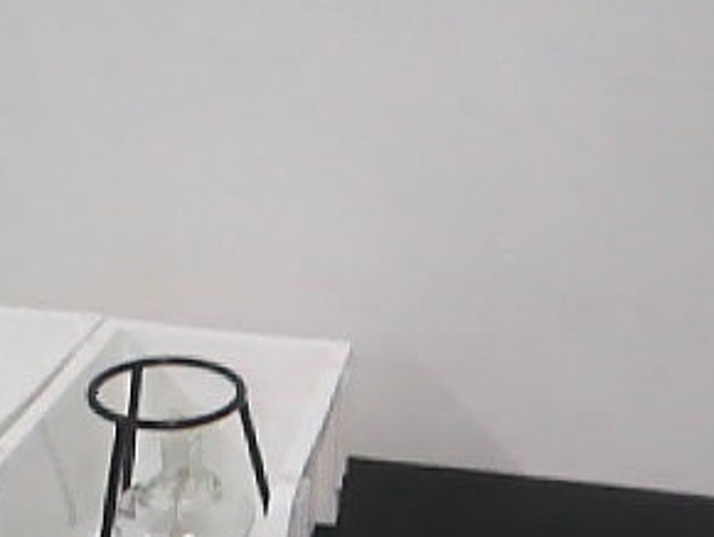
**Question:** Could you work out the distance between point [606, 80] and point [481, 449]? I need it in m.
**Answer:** ~0.268 m

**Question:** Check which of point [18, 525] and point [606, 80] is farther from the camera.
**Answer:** point [606, 80]

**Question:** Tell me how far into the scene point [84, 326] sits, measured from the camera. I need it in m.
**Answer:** ~0.778 m

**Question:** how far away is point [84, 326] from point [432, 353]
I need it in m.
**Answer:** ~0.221 m

